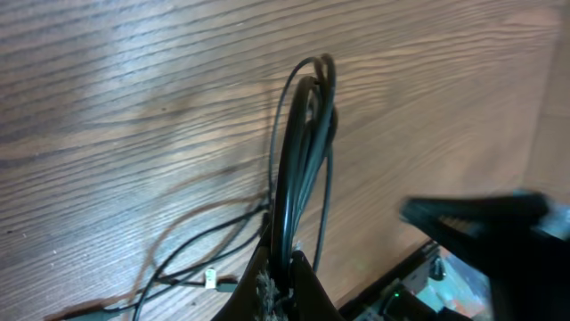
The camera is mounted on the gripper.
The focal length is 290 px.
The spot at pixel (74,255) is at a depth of 22.0 centimetres.
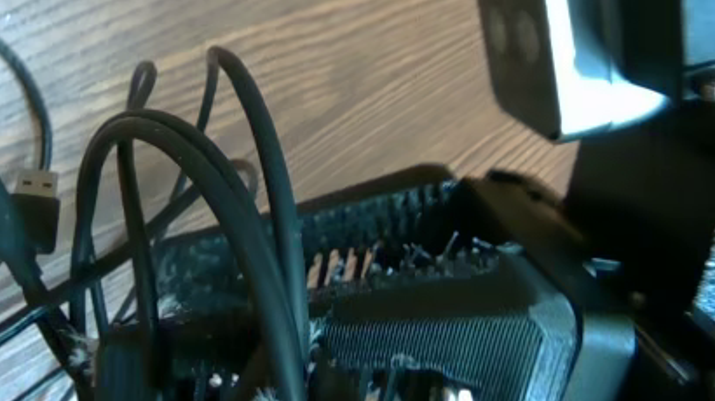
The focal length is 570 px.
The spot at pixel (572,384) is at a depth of 9.2 centimetres.
